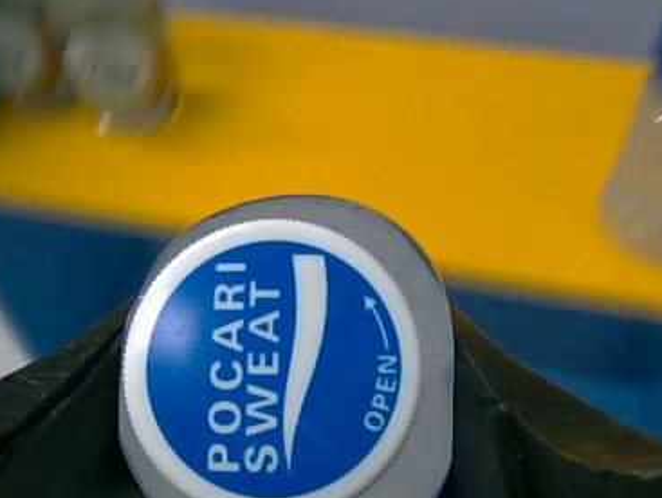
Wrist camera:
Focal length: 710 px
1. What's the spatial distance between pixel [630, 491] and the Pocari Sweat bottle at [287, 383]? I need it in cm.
5.7 centimetres
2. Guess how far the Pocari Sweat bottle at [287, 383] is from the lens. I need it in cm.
9.7 centimetres
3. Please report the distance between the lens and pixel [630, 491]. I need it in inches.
1.8 inches
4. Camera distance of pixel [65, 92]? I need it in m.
0.424 metres
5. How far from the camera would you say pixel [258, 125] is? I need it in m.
0.410 metres
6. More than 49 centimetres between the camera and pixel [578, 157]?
No
